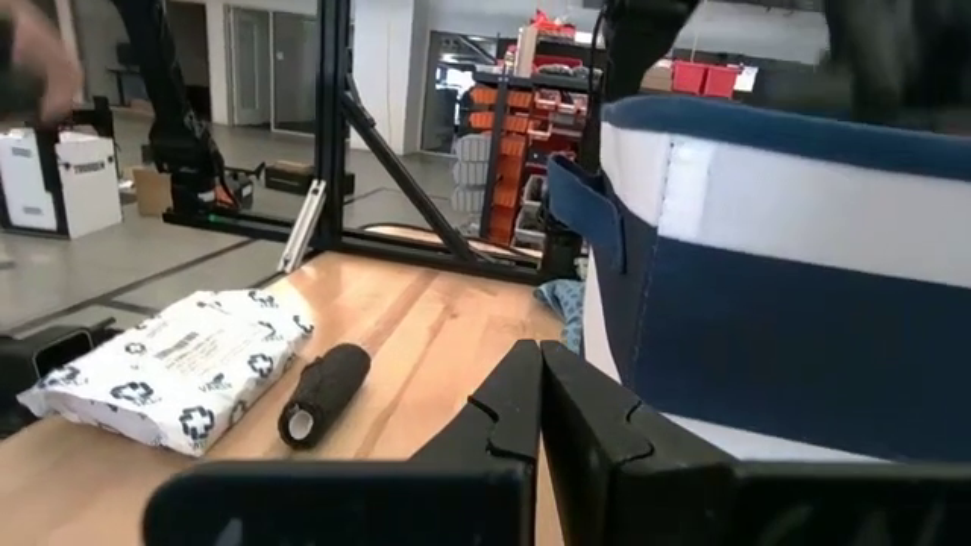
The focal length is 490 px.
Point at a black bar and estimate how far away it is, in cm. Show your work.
Location: (323, 396)
Opposite edges: (300, 378), (343, 409)
Size in the image = √((343 - 300)² + (409 - 378)²) = 53 px
Real size ≈ 4.2 cm
Distance = focal length · real size / size in the image = 490 · 4.2 / 53 = 38.8 cm
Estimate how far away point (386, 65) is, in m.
4.658
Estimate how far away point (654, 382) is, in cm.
16.7
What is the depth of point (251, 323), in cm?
43.1
